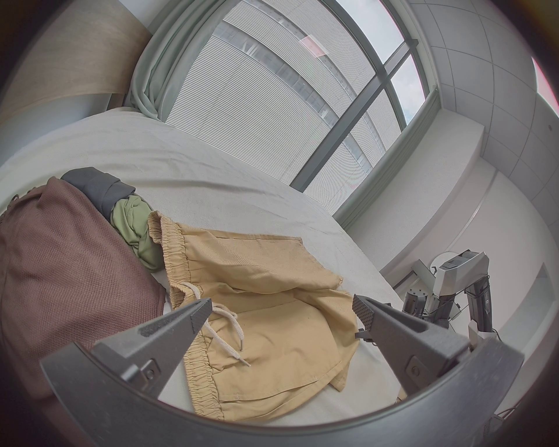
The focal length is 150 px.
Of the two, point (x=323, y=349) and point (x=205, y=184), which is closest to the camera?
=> Point (x=323, y=349).
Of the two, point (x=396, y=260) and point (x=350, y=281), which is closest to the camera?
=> Point (x=350, y=281).
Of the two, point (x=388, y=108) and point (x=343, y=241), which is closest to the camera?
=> Point (x=343, y=241).
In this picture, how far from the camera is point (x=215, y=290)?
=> 8 inches.
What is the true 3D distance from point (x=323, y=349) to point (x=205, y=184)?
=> 21 inches.
